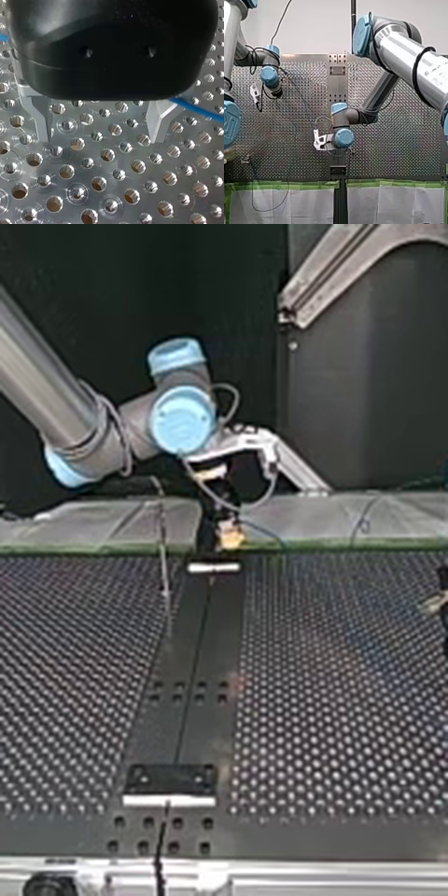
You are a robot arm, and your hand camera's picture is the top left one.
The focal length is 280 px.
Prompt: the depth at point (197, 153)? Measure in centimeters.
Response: 19.5cm from the camera.

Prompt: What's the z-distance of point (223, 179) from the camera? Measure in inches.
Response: It's roughly 7.4in from the lens.

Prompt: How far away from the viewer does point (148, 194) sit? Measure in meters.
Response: I'd say 0.168m.

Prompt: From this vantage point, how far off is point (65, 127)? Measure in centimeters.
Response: It's 17.9cm away.

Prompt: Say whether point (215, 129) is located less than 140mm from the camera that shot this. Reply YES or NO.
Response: NO

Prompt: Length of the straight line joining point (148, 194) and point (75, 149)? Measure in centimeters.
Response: roughly 5.0cm

